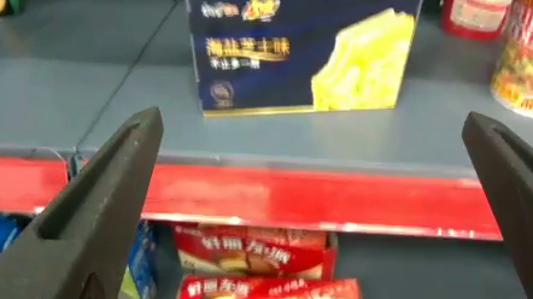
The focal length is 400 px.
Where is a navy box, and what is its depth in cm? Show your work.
Pixel: (302, 30)
Endpoints: (192, 41), (412, 38)
Size in the image = sqrt((412 - 192)^2 + (41 - 38)^2) = 220 px
Physical size ≈ 16.0 cm
Distance = focal length * physical size / size in the image = 400 * 16.0 / 220 = 29.1 cm
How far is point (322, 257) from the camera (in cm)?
57.0
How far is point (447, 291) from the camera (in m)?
0.636
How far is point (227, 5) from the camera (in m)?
0.260
